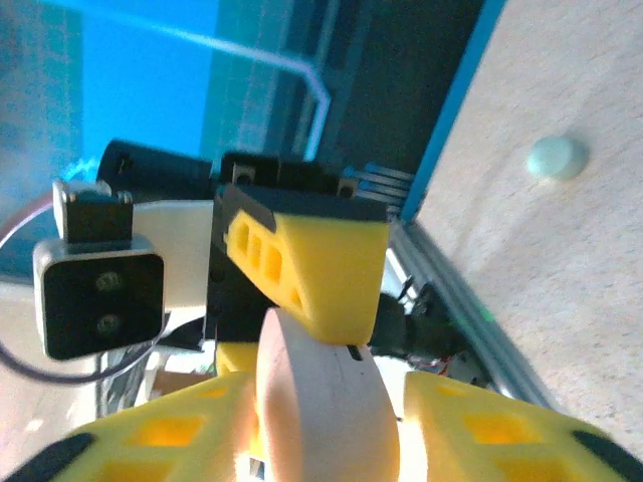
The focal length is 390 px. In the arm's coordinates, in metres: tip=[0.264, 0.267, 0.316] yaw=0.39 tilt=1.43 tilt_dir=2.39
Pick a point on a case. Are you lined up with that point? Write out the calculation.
Case: at (322, 392)
Where the gripper would land if lowered vertically: (328, 391)
Gap right in the picture ≈ 0.007 m
Gap up in the picture ≈ -0.003 m
Picture right, in the arm's axes = (cos(yaw), sin(yaw)) = (cos(0.39), sin(0.39)) = (0.925, 0.380)
Picture up, in the arm's axes = (-sin(yaw), cos(yaw)) = (-0.380, 0.925)
Move = gap right · picture right + gap up · picture up = 0.007 · (0.925, 0.380) + (-0.003) · (-0.380, 0.925) = (0.008, 0.000) m
Goal = tip + move = (0.264, 0.267) + (0.008, 0.000) = (0.272, 0.267) m
Length of the move = √(0.008² + 0.000²) = 0.008 m
Lined up (within 0.02 m)? 0.008 < 0.02, so yes
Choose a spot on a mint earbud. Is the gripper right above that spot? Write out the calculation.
Mint earbud: at (557, 158)
Where the gripper would land if lowered vertically: (328, 391)
Gap right in the picture ≈ -0.081 m (as if seen from straight overhead; perspective puts the point's pixel right of the landing spot)
Gap up in the picture ≈ 0.284 m
Picture right, in the arm's axes = (cos(yaw), sin(yaw)) = (cos(0.39), sin(0.39)) = (0.925, 0.380)
Picture up, in the arm's axes = (-sin(yaw), cos(yaw)) = (-0.380, 0.925)
Move = gap right · picture right + gap up · picture up = -0.081 · (0.925, 0.380) + 0.284 · (-0.380, 0.925) = (-0.183, 0.232) m
Goal = tip + move = (0.264, 0.267) + (-0.183, 0.232) = (0.081, 0.499) m
Length of the move = √((-0.183)² + 0.232²) = 0.295 m
Lined up (within 0.02 m)? 0.295 ≥ 0.02, so no
